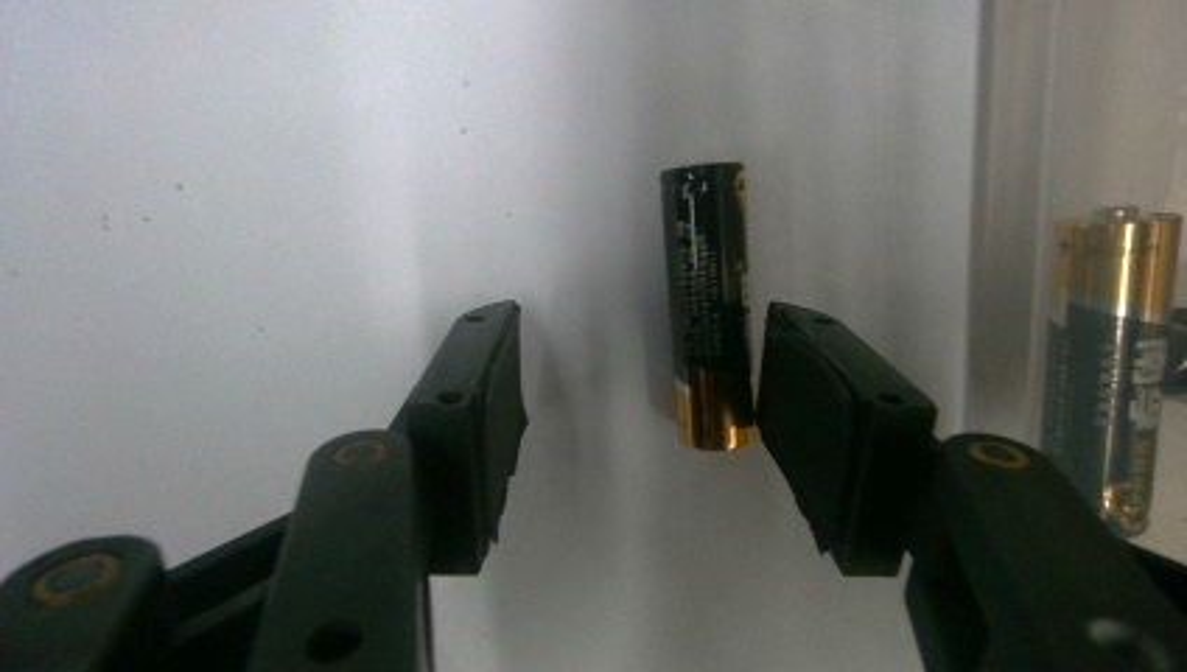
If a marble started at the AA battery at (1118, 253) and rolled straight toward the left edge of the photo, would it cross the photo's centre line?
Yes
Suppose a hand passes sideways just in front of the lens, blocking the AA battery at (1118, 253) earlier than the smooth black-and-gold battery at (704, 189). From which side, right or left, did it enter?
Right
